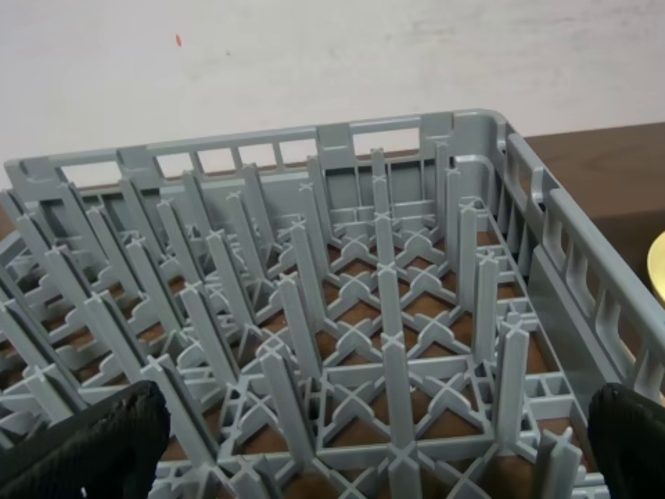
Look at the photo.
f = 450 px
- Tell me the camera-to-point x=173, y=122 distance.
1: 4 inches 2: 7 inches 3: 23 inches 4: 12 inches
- 3
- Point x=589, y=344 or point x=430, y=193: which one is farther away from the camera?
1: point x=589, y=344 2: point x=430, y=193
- 2
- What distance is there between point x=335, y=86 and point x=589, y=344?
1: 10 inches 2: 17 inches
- 2
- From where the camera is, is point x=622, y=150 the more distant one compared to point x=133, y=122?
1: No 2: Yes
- 1
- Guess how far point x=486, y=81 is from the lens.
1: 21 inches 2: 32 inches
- 1
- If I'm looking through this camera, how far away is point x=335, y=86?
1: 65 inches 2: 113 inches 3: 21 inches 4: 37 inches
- 3
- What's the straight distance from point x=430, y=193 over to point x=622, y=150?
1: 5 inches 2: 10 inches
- 2
